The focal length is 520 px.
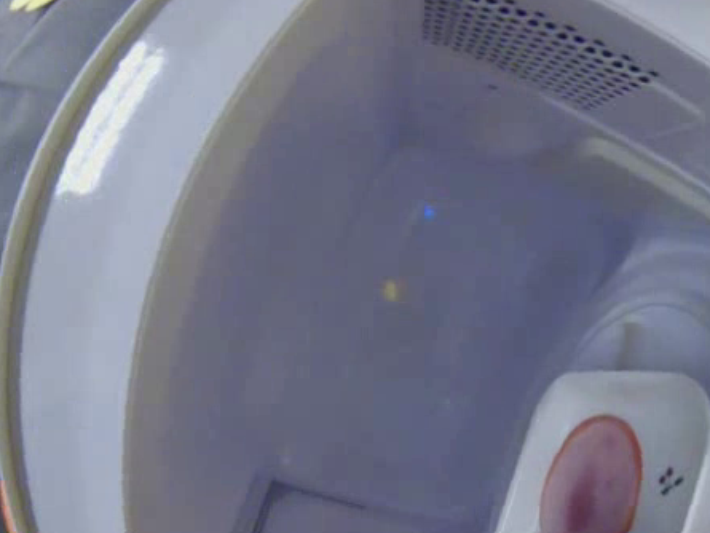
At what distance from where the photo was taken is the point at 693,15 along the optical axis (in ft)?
0.224

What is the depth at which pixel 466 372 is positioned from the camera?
0.391 metres

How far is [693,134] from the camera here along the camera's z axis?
105mm

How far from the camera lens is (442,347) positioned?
39.2 centimetres

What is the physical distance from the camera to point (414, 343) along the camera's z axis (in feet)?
1.288

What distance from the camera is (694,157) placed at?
0.119 metres

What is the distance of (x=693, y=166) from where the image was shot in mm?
128
